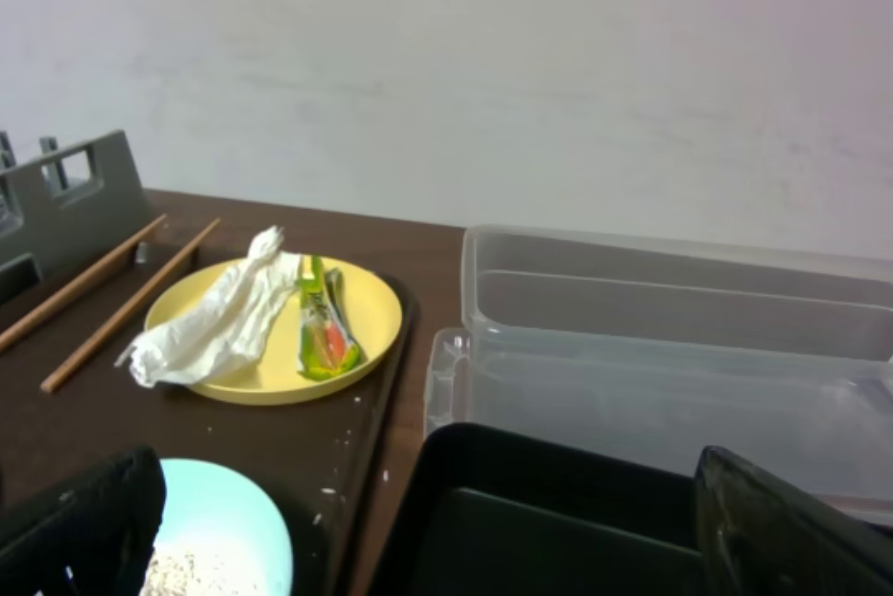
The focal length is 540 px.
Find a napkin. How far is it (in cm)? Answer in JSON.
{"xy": [210, 341], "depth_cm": 37.7}
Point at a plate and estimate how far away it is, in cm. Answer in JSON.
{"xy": [268, 383], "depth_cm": 35.9}
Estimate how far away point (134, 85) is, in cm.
59.9
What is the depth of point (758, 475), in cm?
8.0
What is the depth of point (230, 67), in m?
0.57
